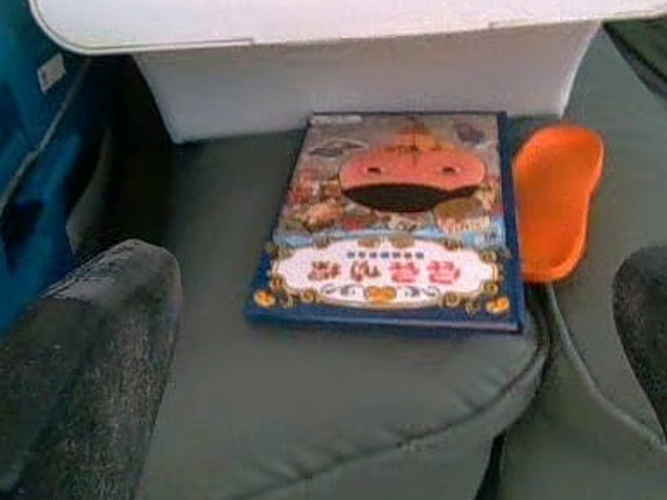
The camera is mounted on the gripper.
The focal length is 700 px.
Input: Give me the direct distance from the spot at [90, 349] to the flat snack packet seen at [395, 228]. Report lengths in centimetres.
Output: 32.5
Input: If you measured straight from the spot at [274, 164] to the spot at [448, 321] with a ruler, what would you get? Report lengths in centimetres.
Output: 18.1
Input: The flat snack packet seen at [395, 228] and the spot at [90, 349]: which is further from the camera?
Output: flat snack packet seen at [395, 228]
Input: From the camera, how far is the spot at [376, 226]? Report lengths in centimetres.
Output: 39.0
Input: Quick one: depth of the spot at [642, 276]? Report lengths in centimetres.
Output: 9.6
